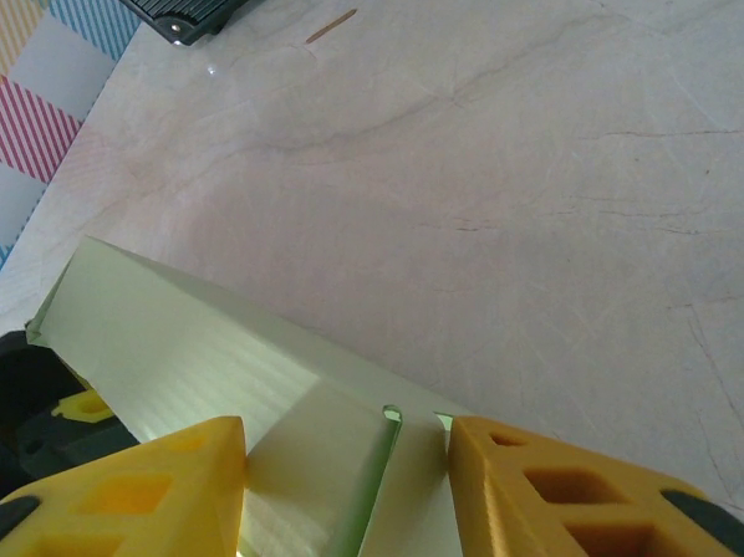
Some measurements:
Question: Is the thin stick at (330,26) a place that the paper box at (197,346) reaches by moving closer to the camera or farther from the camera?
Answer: farther

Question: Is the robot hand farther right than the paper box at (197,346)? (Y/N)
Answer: Y

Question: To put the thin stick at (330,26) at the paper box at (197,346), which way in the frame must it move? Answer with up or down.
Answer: down

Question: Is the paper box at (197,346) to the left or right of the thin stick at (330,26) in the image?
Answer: left

